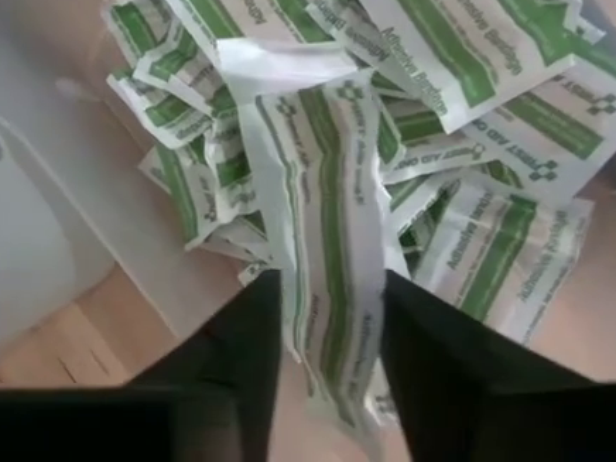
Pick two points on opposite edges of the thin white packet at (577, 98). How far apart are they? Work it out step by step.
Physical size ~ 3.4 cm
Endpoints: (514, 168), (614, 58)
Apparent size = sqrt((614 - 514)**2 + (168 - 58)**2) = 149 px
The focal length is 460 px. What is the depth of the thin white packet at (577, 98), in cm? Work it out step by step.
Distance from the camera = focal length * physical size / apparent size = 460 * 3.4 / 149 = 10.5 cm
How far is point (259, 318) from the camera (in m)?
0.078
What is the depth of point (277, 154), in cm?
11.3
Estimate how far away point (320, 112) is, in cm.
11.0
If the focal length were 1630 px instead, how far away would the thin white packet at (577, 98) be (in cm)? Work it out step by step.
Distance from the camera = focal length * physical size / apparent size = 1630 * 3.4 / 149 = 37.2 cm
